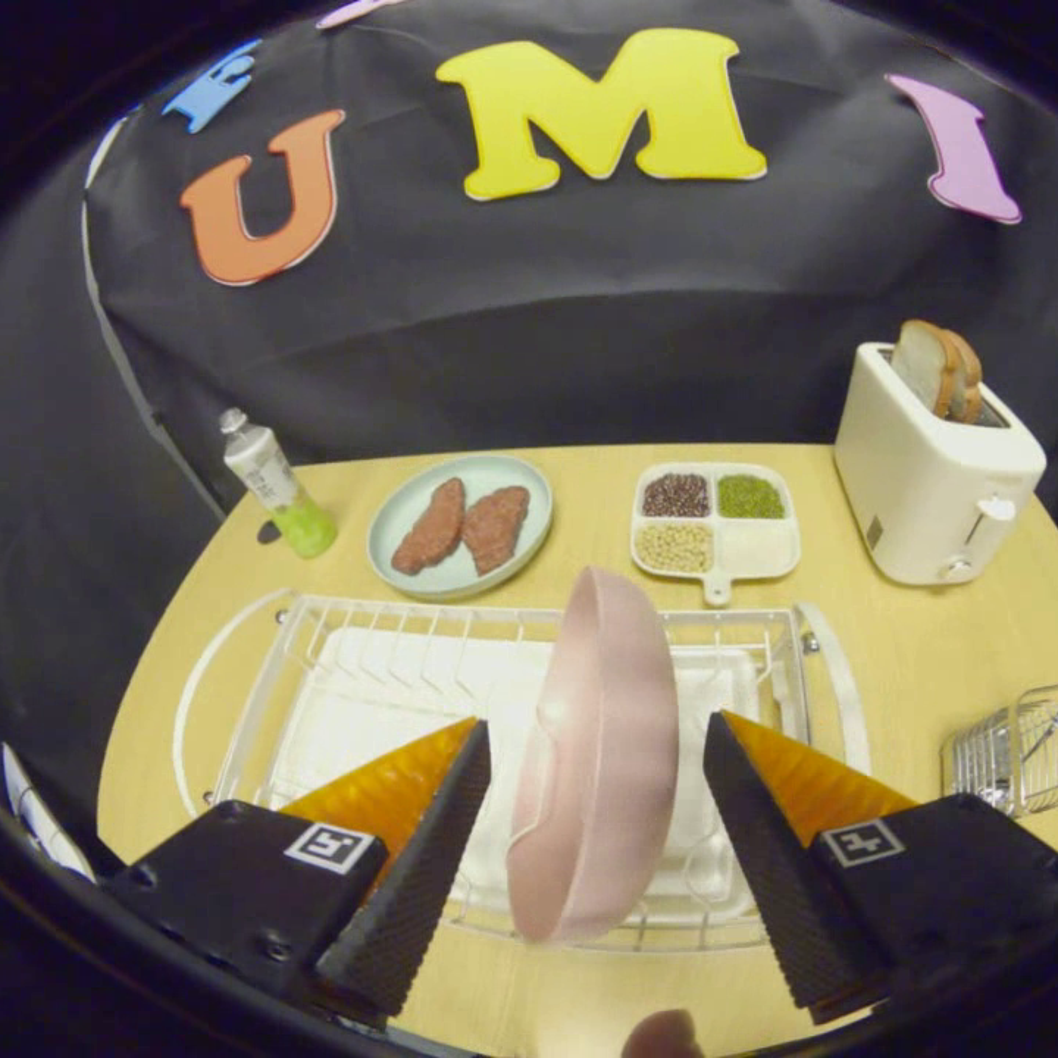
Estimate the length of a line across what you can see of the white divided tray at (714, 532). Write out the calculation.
True size ~ 16.8 cm
Edges: (629, 534), (800, 534)
Size in pixels = 800 - 629 = 171 px
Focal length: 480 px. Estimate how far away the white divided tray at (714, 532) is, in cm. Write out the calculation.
Depth = focal length * true size / size in pixels = 480 * 16.8 / 171 = 47.2 cm
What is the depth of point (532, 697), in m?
0.33
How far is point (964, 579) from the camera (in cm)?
34.6
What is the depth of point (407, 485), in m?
0.53
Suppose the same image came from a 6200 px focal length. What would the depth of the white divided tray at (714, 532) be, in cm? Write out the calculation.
Depth = focal length * true size / size in pixels = 6200 * 16.8 / 171 = 609.1 cm
